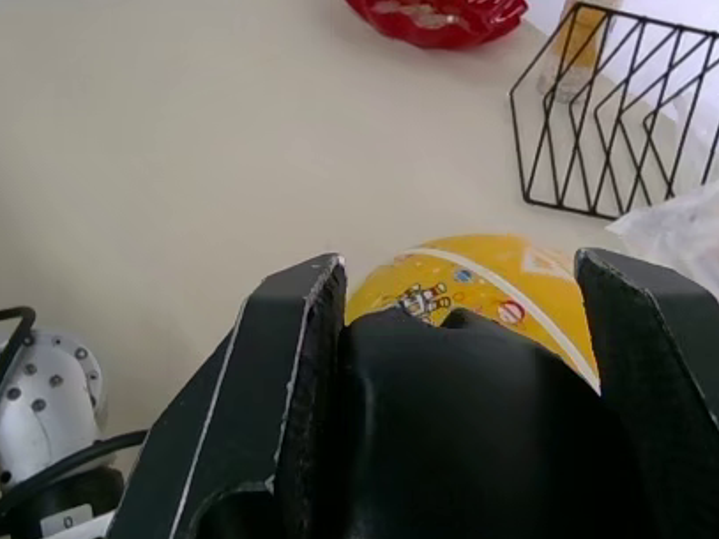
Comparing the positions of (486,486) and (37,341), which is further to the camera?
(37,341)

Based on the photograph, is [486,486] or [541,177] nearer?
[486,486]

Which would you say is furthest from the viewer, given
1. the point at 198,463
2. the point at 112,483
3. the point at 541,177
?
the point at 541,177

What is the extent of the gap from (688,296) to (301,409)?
42mm

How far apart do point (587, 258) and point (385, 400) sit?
0.034 metres

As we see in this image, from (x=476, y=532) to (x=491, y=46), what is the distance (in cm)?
81.8

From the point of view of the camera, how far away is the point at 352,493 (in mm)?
70

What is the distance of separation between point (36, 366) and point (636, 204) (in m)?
0.514

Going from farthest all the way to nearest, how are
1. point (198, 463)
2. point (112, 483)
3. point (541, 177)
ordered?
point (541, 177) → point (112, 483) → point (198, 463)

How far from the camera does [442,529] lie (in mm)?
68

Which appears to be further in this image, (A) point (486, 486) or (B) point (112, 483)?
(B) point (112, 483)

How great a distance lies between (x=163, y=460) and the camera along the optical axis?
6.3 cm

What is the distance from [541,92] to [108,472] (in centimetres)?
60.3

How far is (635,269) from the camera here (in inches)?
3.21

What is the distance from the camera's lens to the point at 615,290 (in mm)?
81

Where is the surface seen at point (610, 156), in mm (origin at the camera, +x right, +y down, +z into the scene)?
(250, -112, 677)

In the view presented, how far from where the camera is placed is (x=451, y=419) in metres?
0.075

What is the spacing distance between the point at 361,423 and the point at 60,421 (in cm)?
27.7

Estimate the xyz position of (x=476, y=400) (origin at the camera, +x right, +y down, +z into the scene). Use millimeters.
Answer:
(13, 14, 77)

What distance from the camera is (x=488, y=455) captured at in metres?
0.073

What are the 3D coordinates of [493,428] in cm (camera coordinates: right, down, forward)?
(1.4, 1.7, 7.5)

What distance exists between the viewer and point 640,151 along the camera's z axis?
0.693m

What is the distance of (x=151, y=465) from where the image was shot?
63mm
